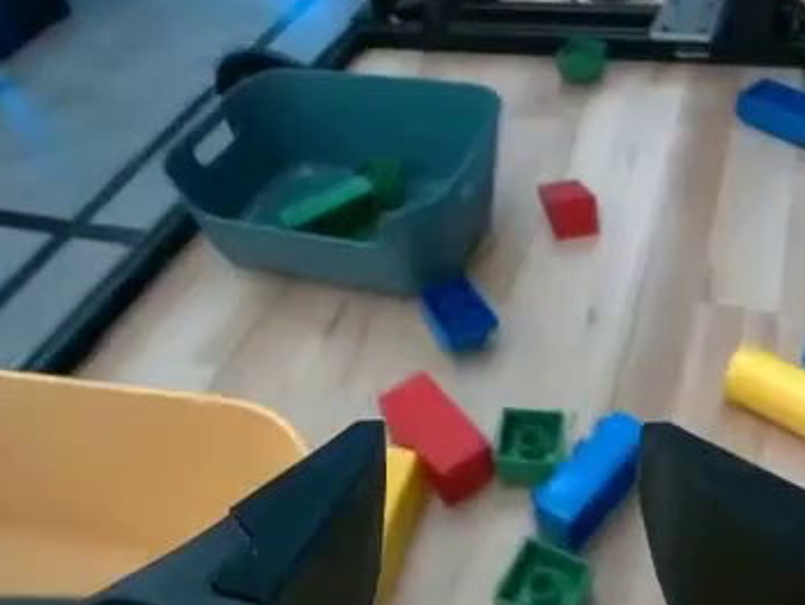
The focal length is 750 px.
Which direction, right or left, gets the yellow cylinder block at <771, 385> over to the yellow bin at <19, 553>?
left
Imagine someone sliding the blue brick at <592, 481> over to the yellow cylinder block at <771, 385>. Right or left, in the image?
right
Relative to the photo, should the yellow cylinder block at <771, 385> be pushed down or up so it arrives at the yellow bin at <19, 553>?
down
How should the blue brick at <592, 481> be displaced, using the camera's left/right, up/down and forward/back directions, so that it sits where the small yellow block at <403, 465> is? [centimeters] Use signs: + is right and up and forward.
[-8.5, 0.3, 2.1]
